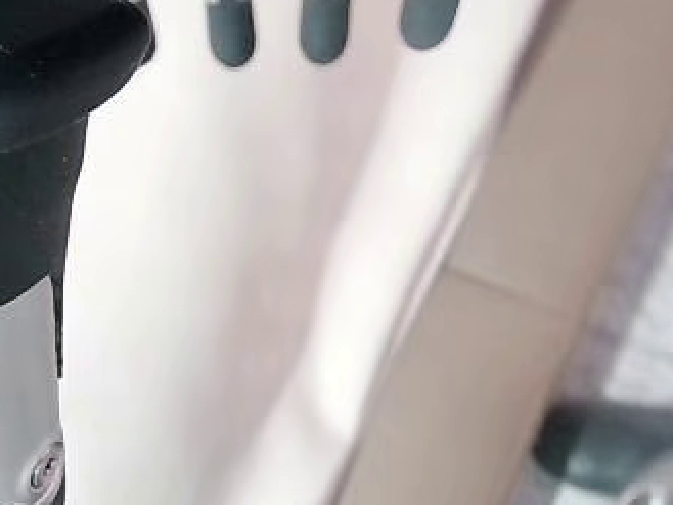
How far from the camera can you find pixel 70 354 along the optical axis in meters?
0.243

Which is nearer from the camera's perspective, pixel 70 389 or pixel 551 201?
pixel 70 389

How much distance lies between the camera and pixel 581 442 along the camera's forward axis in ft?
1.878

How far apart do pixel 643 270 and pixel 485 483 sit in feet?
0.972

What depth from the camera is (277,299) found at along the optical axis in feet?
0.980

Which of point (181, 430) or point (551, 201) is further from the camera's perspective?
point (551, 201)

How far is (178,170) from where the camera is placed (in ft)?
0.826

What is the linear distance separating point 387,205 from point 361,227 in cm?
1.9

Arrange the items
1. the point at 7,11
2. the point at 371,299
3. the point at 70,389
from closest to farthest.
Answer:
the point at 7,11 < the point at 70,389 < the point at 371,299

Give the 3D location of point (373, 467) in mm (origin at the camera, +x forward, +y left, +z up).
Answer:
(372, -19, -118)

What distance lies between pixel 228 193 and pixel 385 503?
0.206 m

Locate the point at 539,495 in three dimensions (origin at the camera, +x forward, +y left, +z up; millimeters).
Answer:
(569, -159, -195)

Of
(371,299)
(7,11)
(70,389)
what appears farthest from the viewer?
(371,299)

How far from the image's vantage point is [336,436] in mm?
352

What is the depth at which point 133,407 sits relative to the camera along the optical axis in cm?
25.5

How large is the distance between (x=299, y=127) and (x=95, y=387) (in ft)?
0.453

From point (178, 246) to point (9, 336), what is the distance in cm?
20.2

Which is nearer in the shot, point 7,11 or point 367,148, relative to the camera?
point 7,11

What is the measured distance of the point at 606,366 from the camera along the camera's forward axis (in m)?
0.584

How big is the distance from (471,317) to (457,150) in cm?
9.5

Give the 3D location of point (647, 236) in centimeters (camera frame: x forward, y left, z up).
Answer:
(60.0, -25.8, 1.6)

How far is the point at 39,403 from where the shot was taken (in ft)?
0.206

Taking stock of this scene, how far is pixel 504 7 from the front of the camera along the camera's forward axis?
34.4 centimetres
